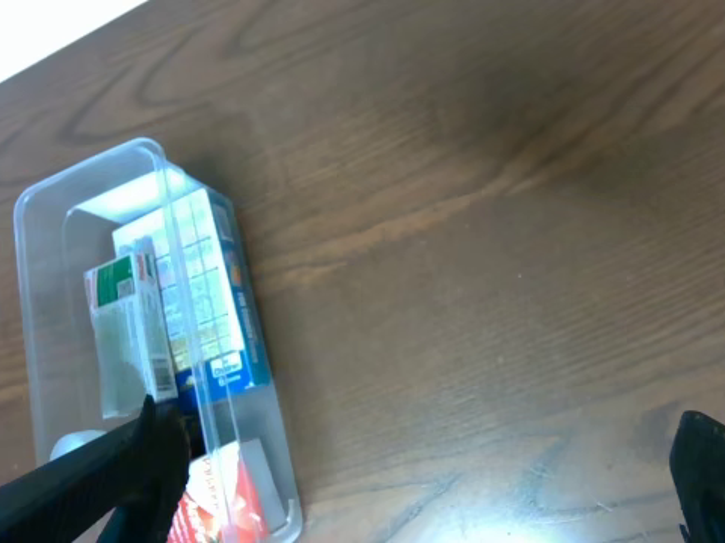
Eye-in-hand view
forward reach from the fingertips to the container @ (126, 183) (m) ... 0.303
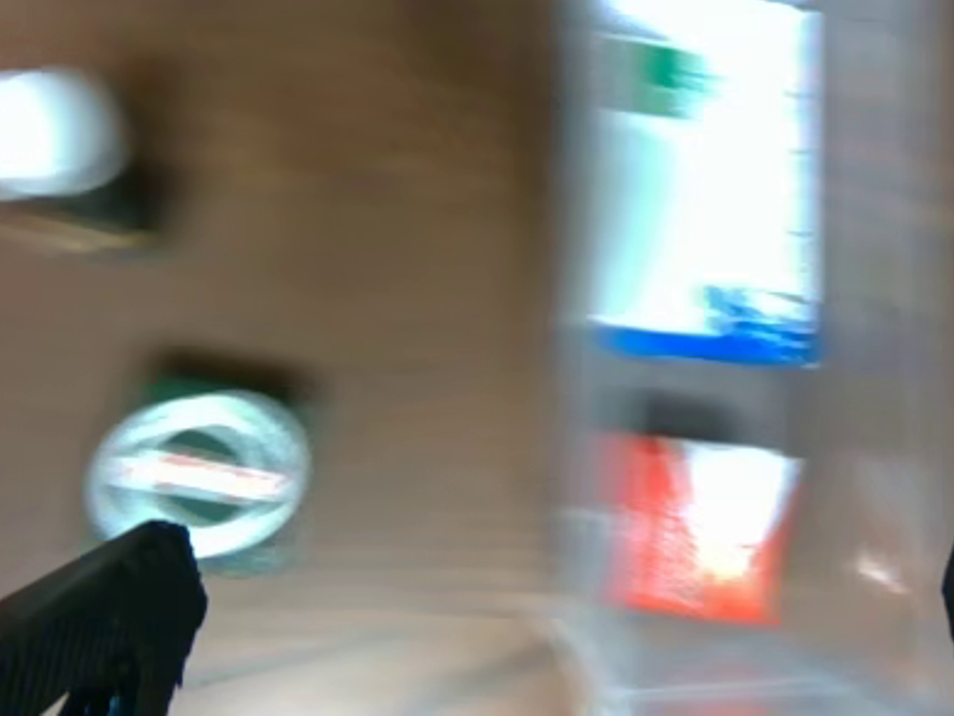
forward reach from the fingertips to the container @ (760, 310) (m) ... 0.233
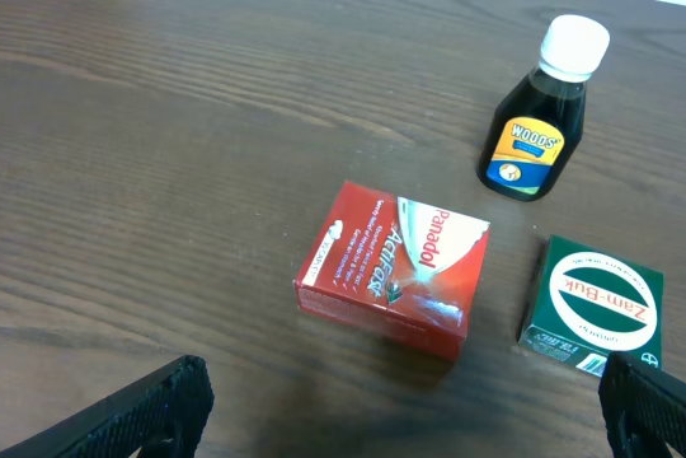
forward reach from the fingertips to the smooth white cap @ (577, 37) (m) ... 0.154
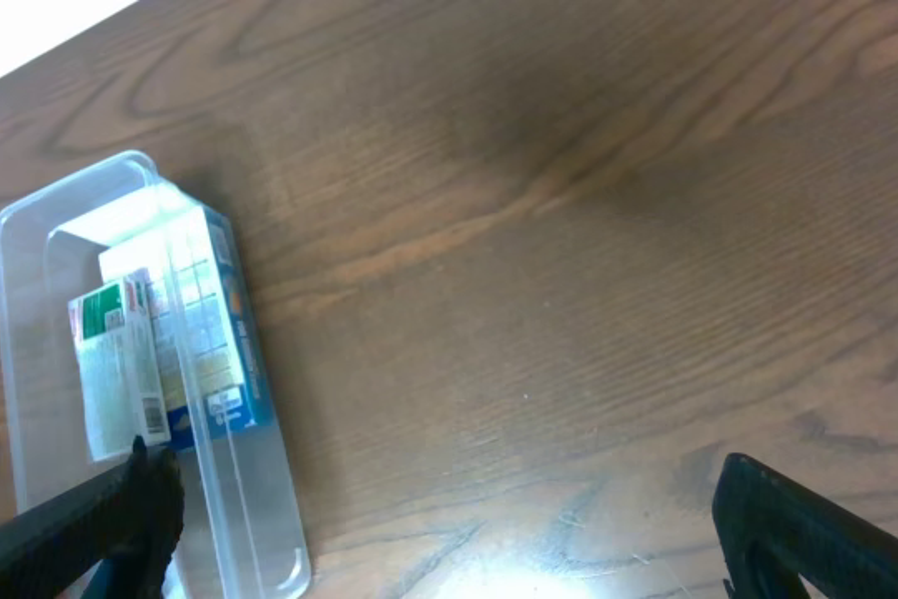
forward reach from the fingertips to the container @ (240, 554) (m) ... 0.170
